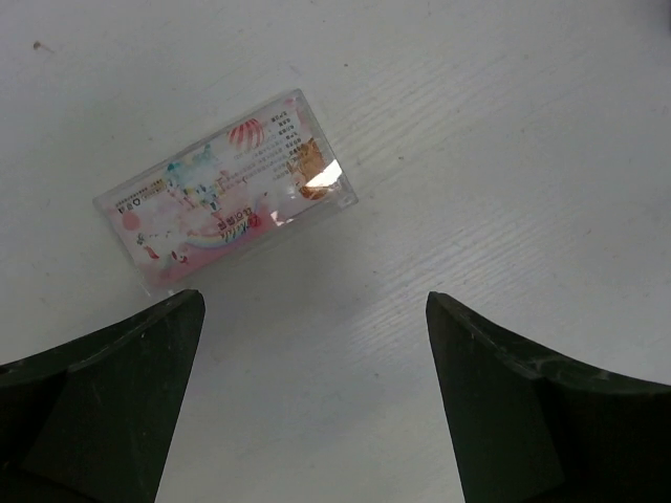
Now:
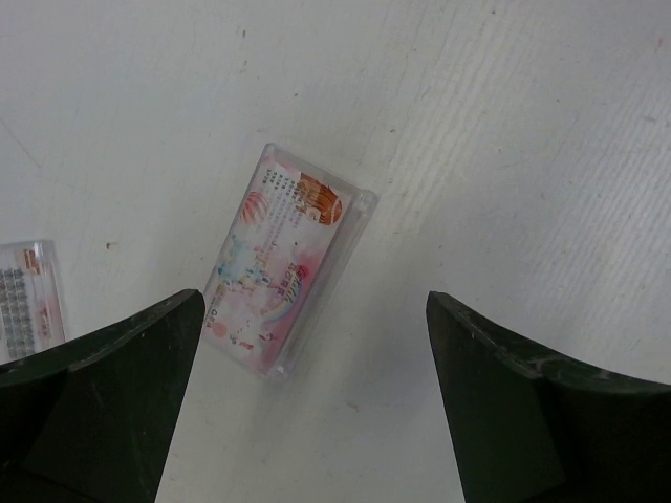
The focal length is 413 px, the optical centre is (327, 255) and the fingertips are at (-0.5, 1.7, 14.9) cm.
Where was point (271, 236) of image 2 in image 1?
[246, 171]
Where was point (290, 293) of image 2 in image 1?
[230, 233]
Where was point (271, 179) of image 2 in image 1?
[280, 122]
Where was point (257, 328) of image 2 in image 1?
[174, 244]
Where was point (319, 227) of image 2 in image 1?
[295, 195]
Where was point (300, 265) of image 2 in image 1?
[256, 215]
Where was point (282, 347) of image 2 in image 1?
[188, 276]
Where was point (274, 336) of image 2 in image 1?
[187, 261]
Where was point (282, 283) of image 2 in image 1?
[228, 220]
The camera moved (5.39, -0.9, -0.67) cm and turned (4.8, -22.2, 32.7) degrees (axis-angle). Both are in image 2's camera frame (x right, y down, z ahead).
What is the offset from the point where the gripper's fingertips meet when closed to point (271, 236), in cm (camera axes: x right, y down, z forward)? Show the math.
Match in image 1: (246, 171)
Lens distortion: small
Corrected for the turn = (246, 171) rotated by (-4.8, 22.2, -32.7) degrees = (377, 217)
Shift in x = 377 − 271 = 106 px
Pixels from centre = 377 − 327 = 50 px
Depth = (focal length × move right − pixels from centre × move ahead) ÷ shift = (413 × 5.39 − 50 × (-0.67)) ÷ 106 = (2226.07 − (-33.5)) ÷ 106 = 2259.57 ÷ 106 = 21.3 cm
Right of the camera = (x − centre x) × depth ÷ focal length = (271 − 327) × 21.3 ÷ 413 = -2.9 cm
Down from the camera = (y − centre y) × depth ÷ focal length = (236 − 255) × 21.3 ÷ 413 = -1.0 cm
Offset = (right, down, depth) − fingertips = (-2.9, -1.0, 21.3) − (-0.5, 1.7, 14.9) = (-2.4, -2.7, 6.4) cm
Between the fingers? no
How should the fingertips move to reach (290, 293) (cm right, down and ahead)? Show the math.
Match in image 1: (230, 233)
Lens distortion: small
Corrected for the turn = (230, 233) rotated by (-4.8, 22.2, -32.7) degrees = (397, 277)
Shift in x = 397 − 290 = 107 px
Pixels from centre = 397 − 327 = 70 px
Depth = (focal length × move right − pixels from centre × move ahead) ÷ shift = (413 × 5.39 − 70 × (-0.67)) ÷ 107 = (2226.07 − (-46.9)) ÷ 107 = 2272.97 ÷ 107 = 21.2 cm
Right of the camera = (x − centre x) × depth ÷ focal length = (290 − 327) × 21.2 ÷ 413 = -1.9 cm
Down from the camera = (y − centre y) × depth ÷ focal length = (293 − 255) × 21.2 ÷ 413 = 2.0 cm
Offset = (right, down, depth) − fingertips = (-1.9, 2.0, 21.2) − (-0.5, 1.7, 14.9) = (-1.4, 0.3, 6.3) cm
Between the fingers? no
